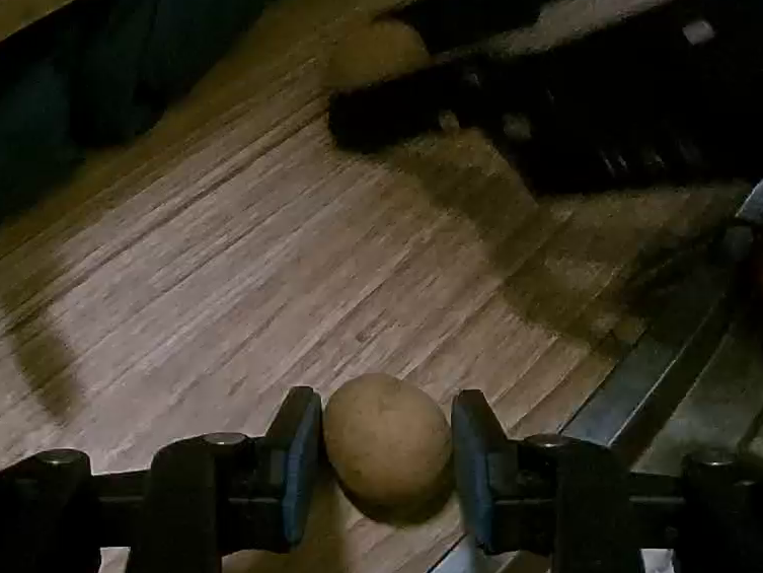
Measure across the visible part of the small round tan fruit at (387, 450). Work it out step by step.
True size ≈ 2.8 cm
Edges: (387, 375), (387, 508)
Size in the image = 508 - 375 = 133 px
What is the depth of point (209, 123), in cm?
21.2
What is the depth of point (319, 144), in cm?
21.4
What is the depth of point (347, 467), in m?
0.148
